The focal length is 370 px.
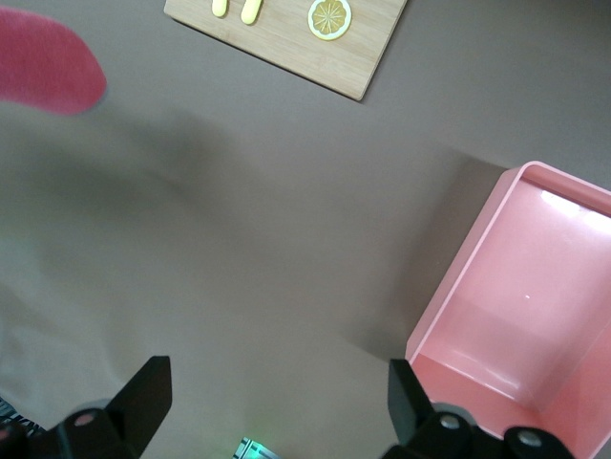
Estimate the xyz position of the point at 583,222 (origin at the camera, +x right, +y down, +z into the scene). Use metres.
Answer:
(0.366, -0.012, 0.485)

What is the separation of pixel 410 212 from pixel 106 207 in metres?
0.522

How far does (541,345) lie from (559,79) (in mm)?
361

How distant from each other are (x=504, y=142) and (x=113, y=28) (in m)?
0.623

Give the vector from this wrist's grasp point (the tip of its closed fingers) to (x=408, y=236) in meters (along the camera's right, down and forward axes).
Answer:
(0.158, -0.052, 0.378)

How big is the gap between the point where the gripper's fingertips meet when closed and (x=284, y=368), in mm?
497

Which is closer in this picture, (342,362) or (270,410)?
(342,362)

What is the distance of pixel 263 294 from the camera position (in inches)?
24.10

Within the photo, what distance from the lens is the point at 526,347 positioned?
1.736 ft

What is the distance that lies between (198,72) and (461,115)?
0.396 meters

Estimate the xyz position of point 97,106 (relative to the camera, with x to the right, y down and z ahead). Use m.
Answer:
(-0.357, -0.212, 0.623)

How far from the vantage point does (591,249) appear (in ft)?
1.602

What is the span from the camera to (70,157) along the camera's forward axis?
654mm

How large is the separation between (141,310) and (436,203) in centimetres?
54.4

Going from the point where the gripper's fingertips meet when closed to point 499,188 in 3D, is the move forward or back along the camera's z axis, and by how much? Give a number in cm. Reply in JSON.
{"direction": "forward", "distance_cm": 29.9}

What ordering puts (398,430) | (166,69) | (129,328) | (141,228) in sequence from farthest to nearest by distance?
(129,328)
(141,228)
(166,69)
(398,430)

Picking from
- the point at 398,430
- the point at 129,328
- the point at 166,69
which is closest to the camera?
the point at 398,430

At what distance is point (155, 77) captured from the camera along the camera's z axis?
59.0cm

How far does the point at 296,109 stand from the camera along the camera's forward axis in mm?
547

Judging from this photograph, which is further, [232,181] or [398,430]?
[232,181]

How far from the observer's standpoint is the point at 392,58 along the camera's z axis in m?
0.505

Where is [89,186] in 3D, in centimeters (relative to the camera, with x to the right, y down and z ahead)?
(-39.1, -7.9, 65.5)

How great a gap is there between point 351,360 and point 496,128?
40.6 cm

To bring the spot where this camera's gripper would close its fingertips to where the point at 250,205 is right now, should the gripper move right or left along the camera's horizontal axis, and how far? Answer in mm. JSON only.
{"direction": "left", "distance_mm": 80}

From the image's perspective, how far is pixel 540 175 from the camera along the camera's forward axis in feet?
1.455

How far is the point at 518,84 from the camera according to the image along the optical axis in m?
0.475
